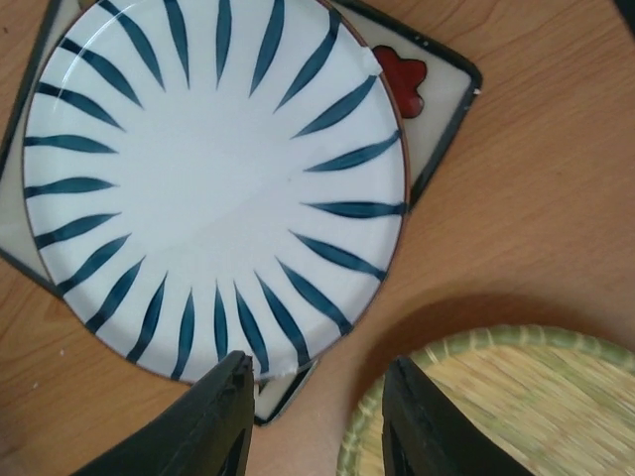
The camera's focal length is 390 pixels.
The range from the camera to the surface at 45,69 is 19.7 centimeters.
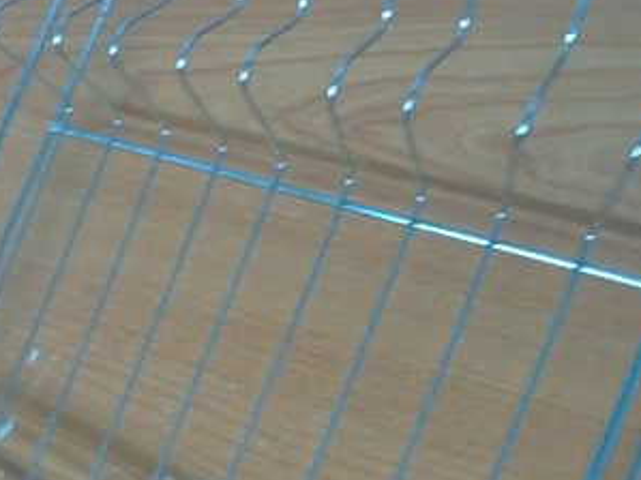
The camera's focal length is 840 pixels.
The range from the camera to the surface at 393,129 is 36.5 centimeters.
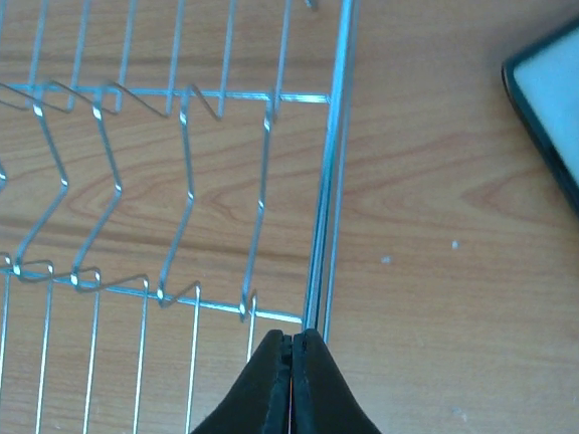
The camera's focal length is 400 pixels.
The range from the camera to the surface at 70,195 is 25.1 centimeters.
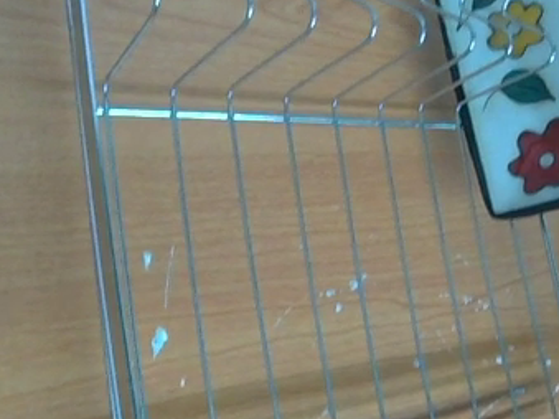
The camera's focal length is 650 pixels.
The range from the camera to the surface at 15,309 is 27.5 centimeters.
